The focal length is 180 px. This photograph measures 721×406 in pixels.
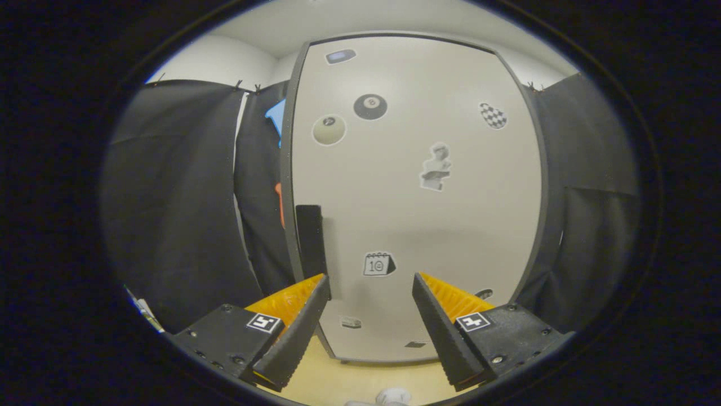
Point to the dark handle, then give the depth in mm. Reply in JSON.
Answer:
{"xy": [309, 239], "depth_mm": 224}

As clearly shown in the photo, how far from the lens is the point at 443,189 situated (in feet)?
0.686

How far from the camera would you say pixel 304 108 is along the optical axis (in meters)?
0.213

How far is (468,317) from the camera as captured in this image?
0.065 meters

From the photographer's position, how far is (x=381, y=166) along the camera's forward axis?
215 mm

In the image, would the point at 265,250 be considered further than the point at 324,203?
Yes

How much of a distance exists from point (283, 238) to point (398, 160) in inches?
37.62

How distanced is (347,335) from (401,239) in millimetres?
259

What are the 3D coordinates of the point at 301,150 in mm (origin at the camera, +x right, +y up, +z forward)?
(-86, 92, 224)

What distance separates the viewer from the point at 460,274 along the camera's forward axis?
0.744 ft

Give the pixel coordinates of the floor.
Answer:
[337, 378]

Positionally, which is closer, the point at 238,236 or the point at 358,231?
the point at 358,231

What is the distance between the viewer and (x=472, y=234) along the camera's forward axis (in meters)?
0.214

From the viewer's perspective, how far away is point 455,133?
0.193 m

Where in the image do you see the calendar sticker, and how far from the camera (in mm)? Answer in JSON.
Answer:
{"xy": [378, 263], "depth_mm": 239}

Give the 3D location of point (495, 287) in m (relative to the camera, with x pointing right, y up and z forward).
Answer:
(0.215, -0.146, 0.223)

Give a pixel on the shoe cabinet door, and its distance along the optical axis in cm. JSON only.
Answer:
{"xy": [417, 198], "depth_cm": 21.6}

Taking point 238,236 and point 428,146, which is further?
point 238,236

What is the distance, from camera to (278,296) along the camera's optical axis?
0.318 feet

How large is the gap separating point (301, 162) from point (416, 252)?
204 mm

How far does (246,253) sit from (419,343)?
1194 millimetres
